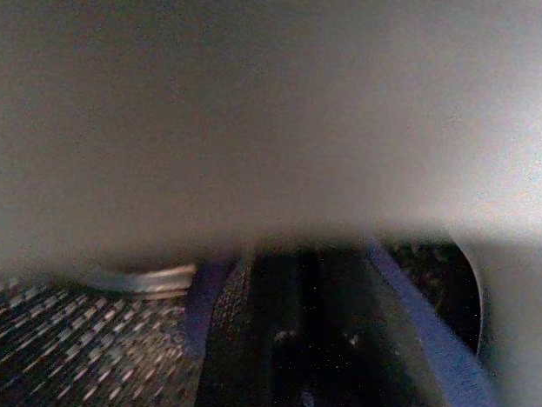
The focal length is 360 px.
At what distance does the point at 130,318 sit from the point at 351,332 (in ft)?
1.271

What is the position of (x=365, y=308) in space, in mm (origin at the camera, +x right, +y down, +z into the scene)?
(16, 18, 61)

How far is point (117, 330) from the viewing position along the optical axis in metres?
0.385

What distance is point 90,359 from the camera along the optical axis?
373 millimetres

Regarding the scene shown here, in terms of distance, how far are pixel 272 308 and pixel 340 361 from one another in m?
0.014

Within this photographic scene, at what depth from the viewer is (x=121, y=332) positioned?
0.386 m

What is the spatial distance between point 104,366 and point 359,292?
402 mm

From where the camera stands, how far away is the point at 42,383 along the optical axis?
0.353m

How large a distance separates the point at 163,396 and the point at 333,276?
0.404 metres

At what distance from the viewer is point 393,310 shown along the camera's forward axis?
63mm

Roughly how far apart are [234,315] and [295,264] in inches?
0.57

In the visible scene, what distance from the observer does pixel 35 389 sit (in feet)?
1.145

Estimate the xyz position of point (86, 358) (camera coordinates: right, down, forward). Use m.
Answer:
(-0.196, 0.165, 0.372)

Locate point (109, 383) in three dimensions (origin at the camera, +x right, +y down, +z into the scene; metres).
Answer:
(-0.174, 0.193, 0.376)

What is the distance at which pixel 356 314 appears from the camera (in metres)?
0.060

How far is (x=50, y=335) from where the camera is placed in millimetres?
365

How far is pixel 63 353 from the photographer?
0.366 m
